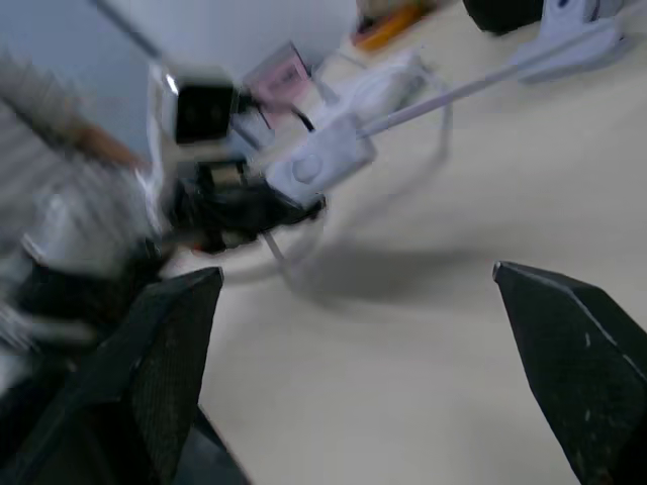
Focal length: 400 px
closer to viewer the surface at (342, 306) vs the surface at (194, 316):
the surface at (194, 316)
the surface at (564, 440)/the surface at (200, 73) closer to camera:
the surface at (564, 440)
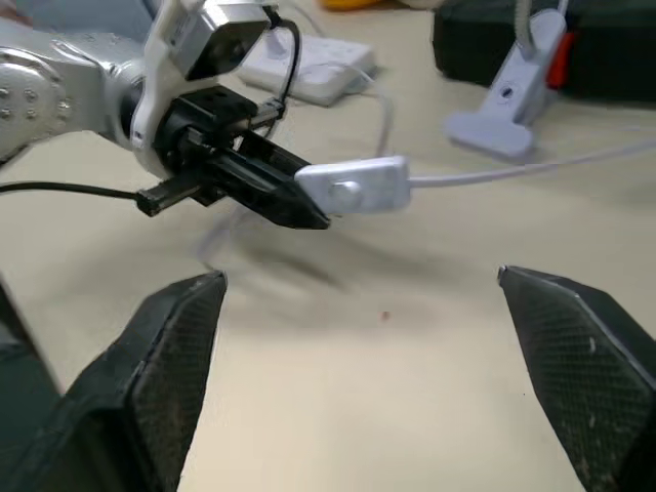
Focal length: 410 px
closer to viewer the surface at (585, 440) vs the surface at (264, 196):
the surface at (585, 440)
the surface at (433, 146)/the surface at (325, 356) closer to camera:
the surface at (325, 356)
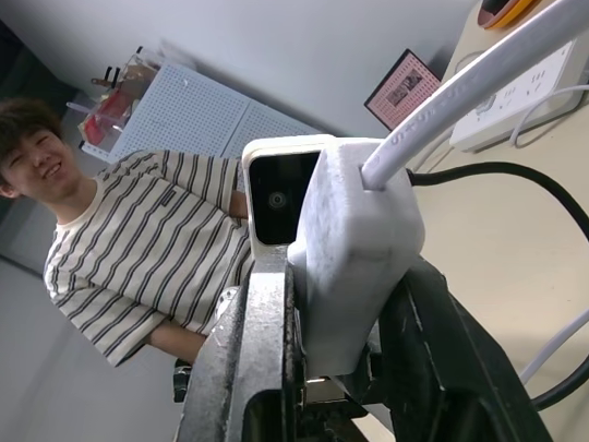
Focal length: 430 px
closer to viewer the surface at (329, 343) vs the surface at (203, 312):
the surface at (329, 343)
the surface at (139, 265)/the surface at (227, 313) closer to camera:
the surface at (227, 313)
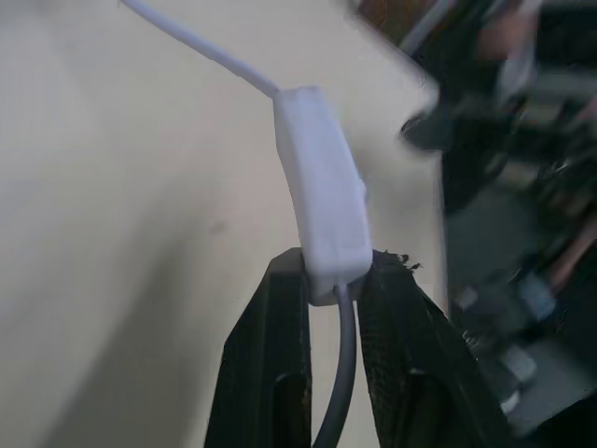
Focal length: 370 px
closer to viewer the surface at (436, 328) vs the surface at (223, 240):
the surface at (436, 328)
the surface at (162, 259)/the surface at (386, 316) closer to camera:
the surface at (386, 316)
